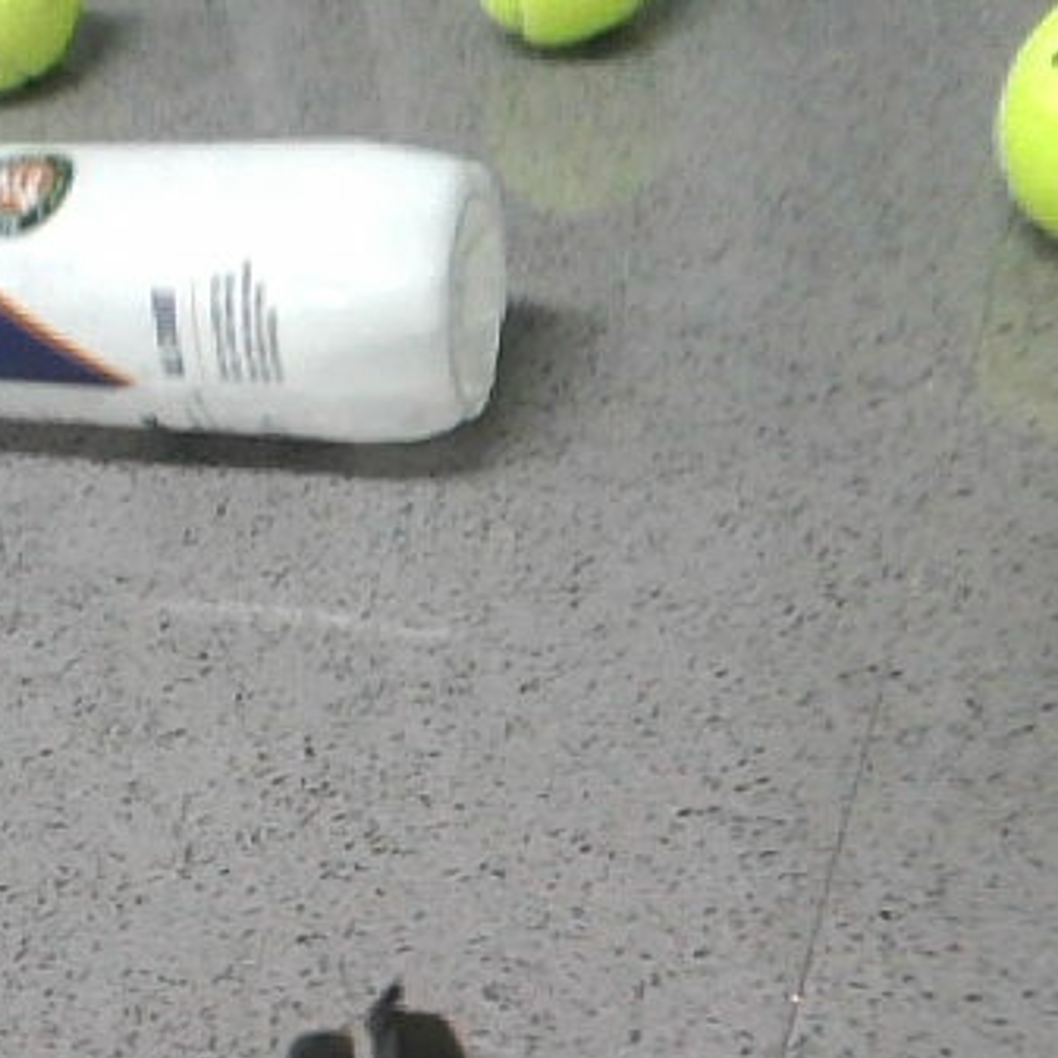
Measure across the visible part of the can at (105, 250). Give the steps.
Actual span ≈ 6.7 cm
Endpoints: (105, 145), (105, 422)
Apparent span = 422 − 145 = 277 px
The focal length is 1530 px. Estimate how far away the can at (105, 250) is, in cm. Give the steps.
Distance from the camera = focal length × actual span ÷ apparent span = 1530 × 6.7 ÷ 277 = 37.0 cm
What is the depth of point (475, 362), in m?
0.388
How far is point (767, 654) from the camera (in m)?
0.339
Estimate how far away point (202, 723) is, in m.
0.358
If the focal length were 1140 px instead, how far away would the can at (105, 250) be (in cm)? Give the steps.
Distance from the camera = focal length × actual span ÷ apparent span = 1140 × 6.7 ÷ 277 = 27.6 cm
